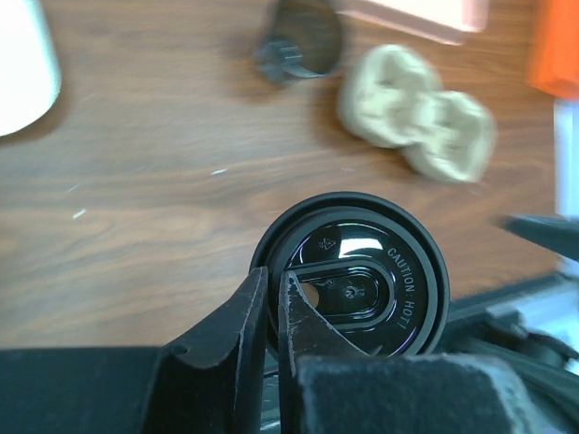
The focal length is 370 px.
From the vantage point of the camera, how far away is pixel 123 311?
0.39 meters

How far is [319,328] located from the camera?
0.286ft

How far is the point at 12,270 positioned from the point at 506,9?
30.44 inches

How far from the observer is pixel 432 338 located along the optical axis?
158 mm

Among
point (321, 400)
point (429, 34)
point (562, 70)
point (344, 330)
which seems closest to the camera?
point (321, 400)

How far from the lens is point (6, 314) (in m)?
0.35

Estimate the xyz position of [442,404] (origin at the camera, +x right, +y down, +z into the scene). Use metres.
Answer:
(0.013, 0.016, 0.031)

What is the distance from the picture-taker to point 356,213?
0.16 m

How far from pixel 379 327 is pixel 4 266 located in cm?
36.9

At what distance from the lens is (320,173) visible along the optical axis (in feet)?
1.56

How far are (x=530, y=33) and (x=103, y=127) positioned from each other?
0.69 m

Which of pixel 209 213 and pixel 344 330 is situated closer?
pixel 344 330

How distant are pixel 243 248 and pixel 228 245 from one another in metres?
0.02

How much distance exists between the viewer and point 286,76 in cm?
38.3

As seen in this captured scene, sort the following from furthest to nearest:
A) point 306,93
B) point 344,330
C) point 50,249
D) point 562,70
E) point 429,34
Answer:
point 562,70, point 429,34, point 306,93, point 50,249, point 344,330

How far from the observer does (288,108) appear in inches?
17.77

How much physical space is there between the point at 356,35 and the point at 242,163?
23.5cm

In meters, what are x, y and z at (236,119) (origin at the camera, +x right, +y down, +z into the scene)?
(-0.062, -0.114, 0.428)

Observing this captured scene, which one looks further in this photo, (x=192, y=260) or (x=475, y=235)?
(x=475, y=235)

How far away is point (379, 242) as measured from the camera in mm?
159

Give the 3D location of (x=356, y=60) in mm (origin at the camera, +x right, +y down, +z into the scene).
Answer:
(90, -210, 485)

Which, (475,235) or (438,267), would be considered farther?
(475,235)

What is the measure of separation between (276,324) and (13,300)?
37.9 centimetres
